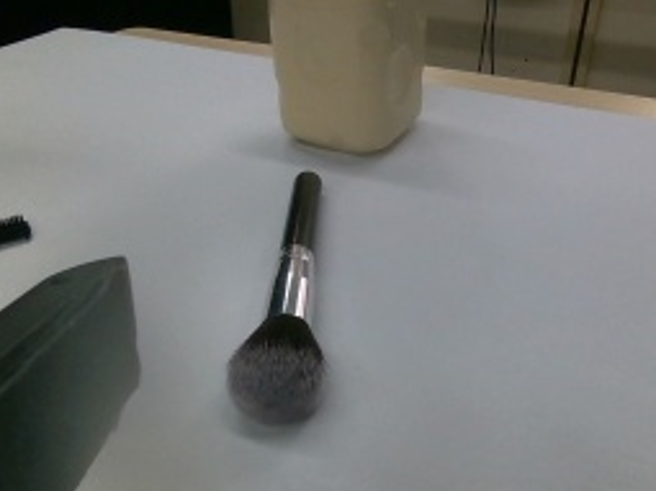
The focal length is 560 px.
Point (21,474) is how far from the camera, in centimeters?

6.3 cm

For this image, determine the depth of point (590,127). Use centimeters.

38.1 cm

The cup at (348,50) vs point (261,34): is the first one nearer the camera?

Yes

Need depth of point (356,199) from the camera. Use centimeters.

32.0 cm

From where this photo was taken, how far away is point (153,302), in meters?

0.257 m

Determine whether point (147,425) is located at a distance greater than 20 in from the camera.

No

